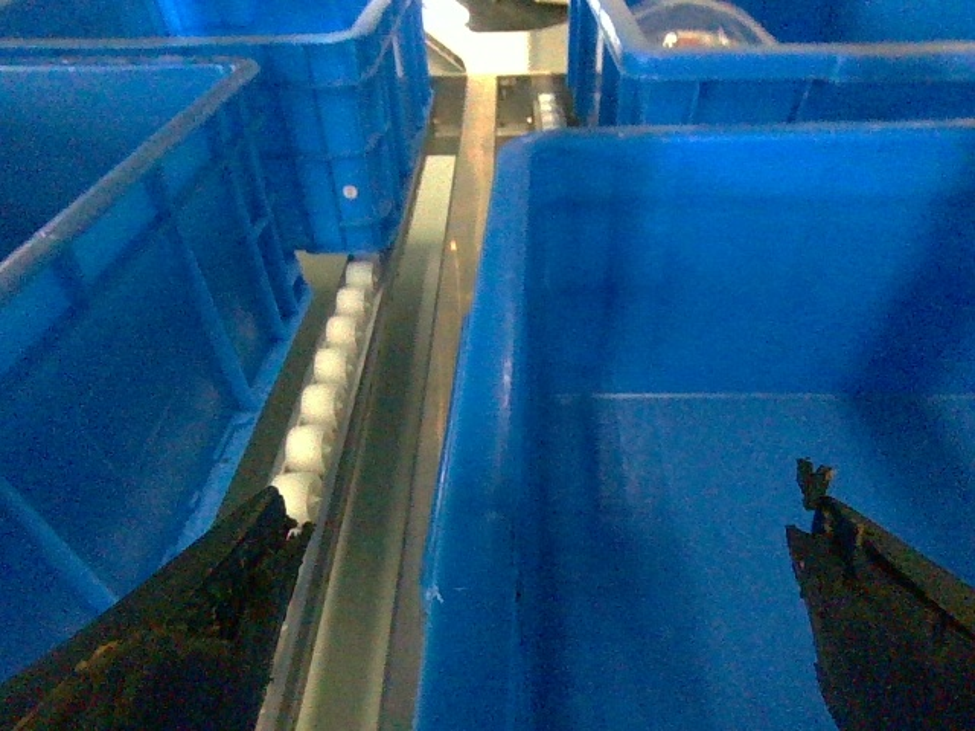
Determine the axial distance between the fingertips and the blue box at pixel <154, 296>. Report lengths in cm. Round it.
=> 18
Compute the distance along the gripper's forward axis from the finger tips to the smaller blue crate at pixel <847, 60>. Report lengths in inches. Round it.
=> 12
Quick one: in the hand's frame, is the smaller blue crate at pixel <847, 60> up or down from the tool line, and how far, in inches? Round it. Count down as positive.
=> -2
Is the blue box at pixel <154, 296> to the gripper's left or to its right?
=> left
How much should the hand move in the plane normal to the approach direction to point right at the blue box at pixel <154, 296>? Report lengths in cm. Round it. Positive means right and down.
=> (-16, +4)
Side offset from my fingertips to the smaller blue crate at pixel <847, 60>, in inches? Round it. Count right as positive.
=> +7
